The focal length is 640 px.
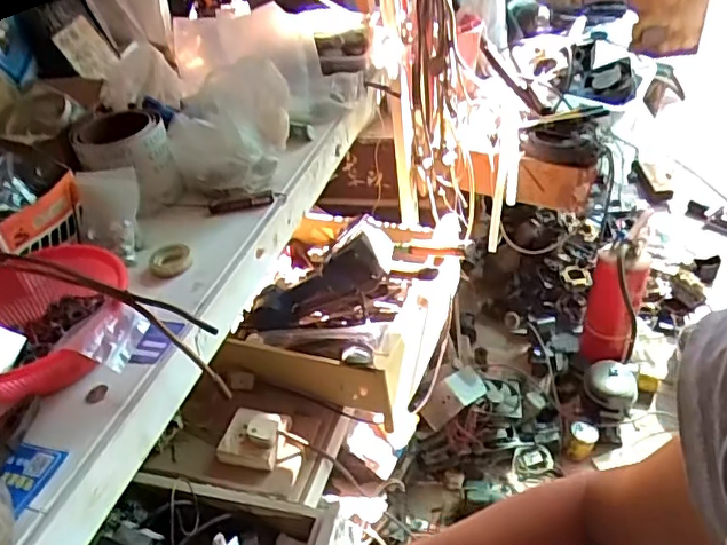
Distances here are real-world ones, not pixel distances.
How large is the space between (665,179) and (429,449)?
158.5 centimetres

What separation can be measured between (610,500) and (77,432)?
1.326ft

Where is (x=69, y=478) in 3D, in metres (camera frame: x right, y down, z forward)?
(-0.221, 0.155, 0.483)

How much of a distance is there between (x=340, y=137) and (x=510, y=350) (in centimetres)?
112.2

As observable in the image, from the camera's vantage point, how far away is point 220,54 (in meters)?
0.985

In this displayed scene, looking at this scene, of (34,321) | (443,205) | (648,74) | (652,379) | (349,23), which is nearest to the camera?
(34,321)

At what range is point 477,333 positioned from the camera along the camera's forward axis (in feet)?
6.260

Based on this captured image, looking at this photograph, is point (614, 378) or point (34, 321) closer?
point (34, 321)

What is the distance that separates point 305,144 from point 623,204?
1.787 meters

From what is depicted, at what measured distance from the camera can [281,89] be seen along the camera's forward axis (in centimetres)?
74.5

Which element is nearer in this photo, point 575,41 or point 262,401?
point 262,401

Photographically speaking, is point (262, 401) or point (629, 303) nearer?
point (262, 401)

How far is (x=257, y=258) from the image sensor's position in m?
0.715

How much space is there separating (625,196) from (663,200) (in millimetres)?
164

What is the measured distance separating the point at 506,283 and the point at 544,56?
74.4 centimetres

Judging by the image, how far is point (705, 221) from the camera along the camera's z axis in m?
2.250

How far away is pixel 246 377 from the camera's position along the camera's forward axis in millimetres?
1061

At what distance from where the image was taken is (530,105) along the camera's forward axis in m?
1.445

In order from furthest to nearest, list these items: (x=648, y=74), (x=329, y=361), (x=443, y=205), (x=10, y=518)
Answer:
(x=648, y=74), (x=443, y=205), (x=329, y=361), (x=10, y=518)

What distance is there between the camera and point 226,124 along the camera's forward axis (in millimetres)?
714

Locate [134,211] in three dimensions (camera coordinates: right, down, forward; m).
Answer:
(-0.250, -0.067, 0.700)

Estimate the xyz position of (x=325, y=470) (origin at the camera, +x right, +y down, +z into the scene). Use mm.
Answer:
(-57, 298, 969)

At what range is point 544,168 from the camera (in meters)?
1.356
